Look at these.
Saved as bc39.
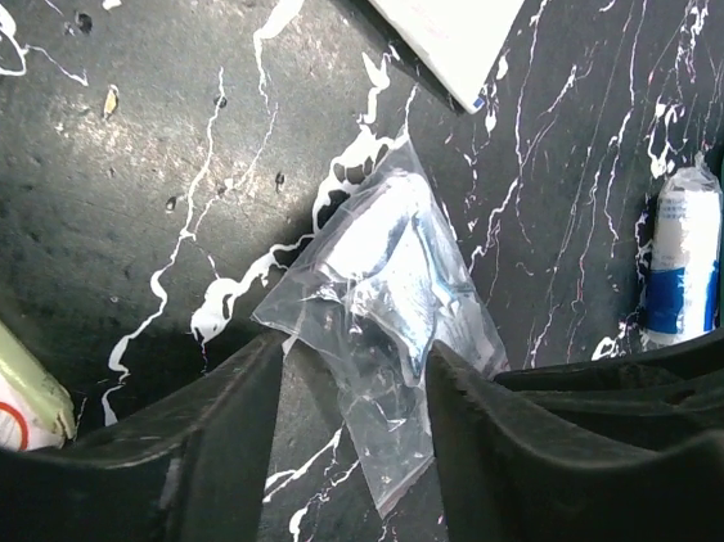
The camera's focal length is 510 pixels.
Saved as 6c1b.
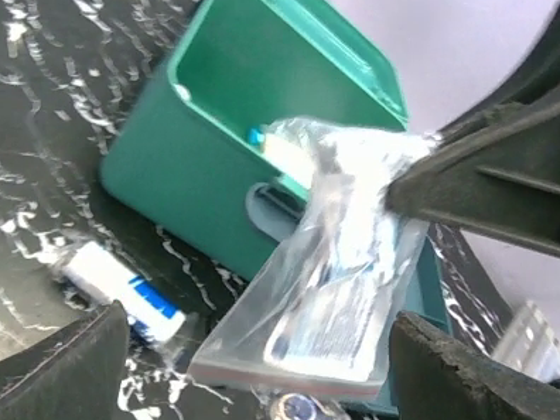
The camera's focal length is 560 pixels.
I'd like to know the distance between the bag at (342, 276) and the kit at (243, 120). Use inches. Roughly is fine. 14 in
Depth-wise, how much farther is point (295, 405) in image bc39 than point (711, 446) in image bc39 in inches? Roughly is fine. 5 in.
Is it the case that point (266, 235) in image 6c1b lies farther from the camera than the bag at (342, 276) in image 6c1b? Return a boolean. true
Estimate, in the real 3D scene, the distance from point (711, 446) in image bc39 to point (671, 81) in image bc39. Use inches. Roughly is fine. 12 in or so.
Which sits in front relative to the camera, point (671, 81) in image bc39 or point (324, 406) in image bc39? Point (324, 406) in image bc39, I think.
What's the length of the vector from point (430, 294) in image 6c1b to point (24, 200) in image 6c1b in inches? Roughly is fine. Close to 17 in.
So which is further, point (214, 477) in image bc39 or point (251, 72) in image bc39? Point (251, 72) in image bc39 is further.
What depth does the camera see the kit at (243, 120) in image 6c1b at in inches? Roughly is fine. That's 21 in.
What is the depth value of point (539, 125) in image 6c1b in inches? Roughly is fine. 8 in, roughly.
